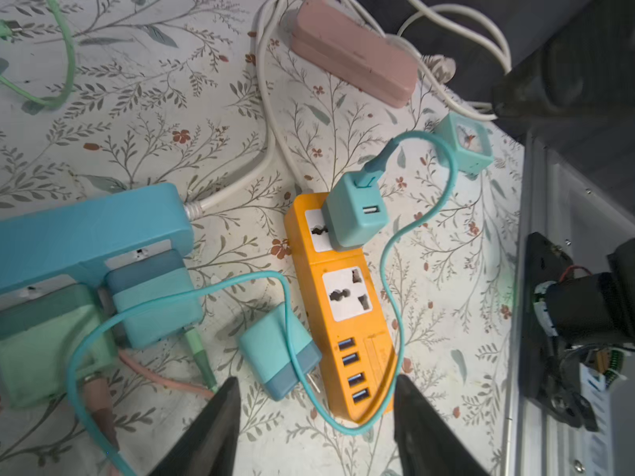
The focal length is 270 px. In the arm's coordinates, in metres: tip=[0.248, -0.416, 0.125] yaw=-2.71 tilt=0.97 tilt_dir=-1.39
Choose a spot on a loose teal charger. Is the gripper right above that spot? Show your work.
Loose teal charger: pixel (276, 353)
Spot straight below the gripper: (272, 384)
Error right in the picture: about 0.001 m
Error up in the picture: about 0.017 m
Picture right, in the arm's axes = (cos(yaw), sin(yaw)) = (cos(-2.71), sin(-2.71)) = (-0.908, -0.418)
Picture up, in the arm's axes = (-sin(yaw), cos(yaw)) = (0.418, -0.908)
Move = error right * picture right + error up * picture up = 0.001 * (-0.908, -0.418) + 0.017 * (0.418, -0.908) = (0.006, -0.016) m
Target = tip + move = (0.248, -0.416) + (0.006, -0.016) = (0.254, -0.432) m
Distance to move = sqrt(0.006^2 + (-0.016)^2) = 0.017 m
Lined up (within 0.02 m)? 0.017 < 0.02, so yes
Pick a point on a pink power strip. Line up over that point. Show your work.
Pink power strip: pixel (350, 54)
Spot straight below the gripper: (272, 384)
Error right in the picture: about 0.069 m
Error up in the picture: about 0.322 m
Picture right, in the arm's axes = (cos(yaw), sin(yaw)) = (cos(-2.71), sin(-2.71)) = (-0.908, -0.418)
Picture up, in the arm's axes = (-sin(yaw), cos(yaw)) = (0.418, -0.908)
Move = error right * picture right + error up * picture up = 0.069 * (-0.908, -0.418) + 0.322 * (0.418, -0.908) = (0.072, -0.321) m
Target = tip + move = (0.248, -0.416) + (0.072, -0.321) = (0.320, -0.737) m
Distance to move = sqrt(0.072^2 + (-0.321)^2) = 0.329 m
Lined up before moving (within 0.02 m)? 0.329 >= 0.02, so no
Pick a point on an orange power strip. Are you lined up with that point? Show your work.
Orange power strip: pixel (342, 304)
Spot straight below the gripper: (272, 384)
Error right in the picture: about 0.048 m
Error up in the picture: about 0.049 m
Picture right, in the arm's axes = (cos(yaw), sin(yaw)) = (cos(-2.71), sin(-2.71)) = (-0.908, -0.418)
Picture up, in the arm's axes = (-sin(yaw), cos(yaw)) = (0.418, -0.908)
Move = error right * picture right + error up * picture up = 0.048 * (-0.908, -0.418) + 0.049 * (0.418, -0.908) = (-0.023, -0.065) m
Target = tip + move = (0.248, -0.416) + (-0.023, -0.065) = (0.225, -0.481) m
Distance to move = sqrt((-0.023)^2 + (-0.065)^2) = 0.069 m
Lined up (within 0.02 m)? 0.069 >= 0.02, so no
